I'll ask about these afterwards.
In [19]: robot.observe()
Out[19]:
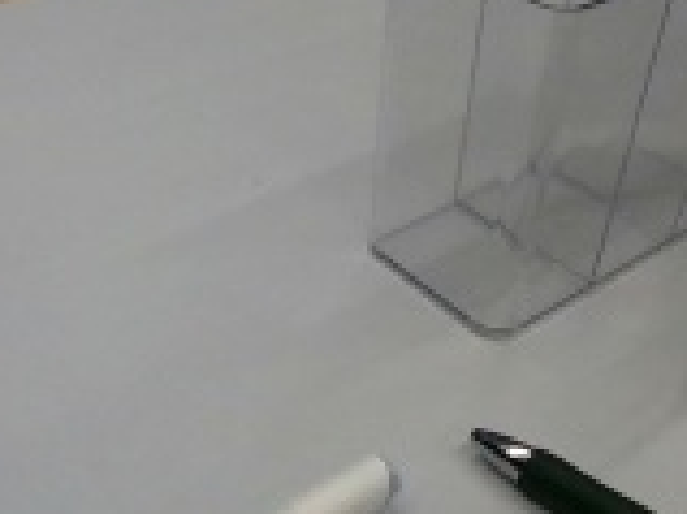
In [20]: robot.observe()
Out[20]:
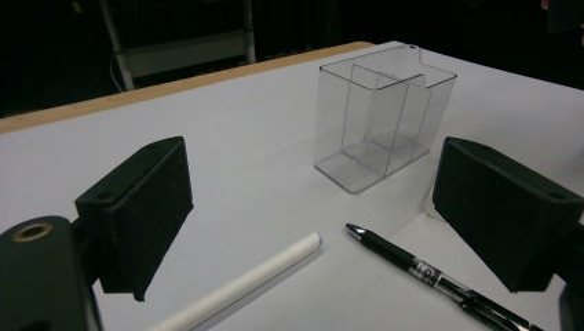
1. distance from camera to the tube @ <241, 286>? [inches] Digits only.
7.5
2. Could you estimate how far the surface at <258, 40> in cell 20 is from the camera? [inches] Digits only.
90.6
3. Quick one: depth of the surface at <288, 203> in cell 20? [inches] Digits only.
10.4
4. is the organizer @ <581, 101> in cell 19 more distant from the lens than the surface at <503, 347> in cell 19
Nope.
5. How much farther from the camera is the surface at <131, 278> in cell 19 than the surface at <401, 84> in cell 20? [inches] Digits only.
2.6
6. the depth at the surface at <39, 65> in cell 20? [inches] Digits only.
56.0
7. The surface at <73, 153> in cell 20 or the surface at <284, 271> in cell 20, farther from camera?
surface at <73, 153> in cell 20
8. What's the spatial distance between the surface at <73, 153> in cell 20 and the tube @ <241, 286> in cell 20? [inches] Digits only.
10.1
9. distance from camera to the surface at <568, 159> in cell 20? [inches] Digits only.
12.7
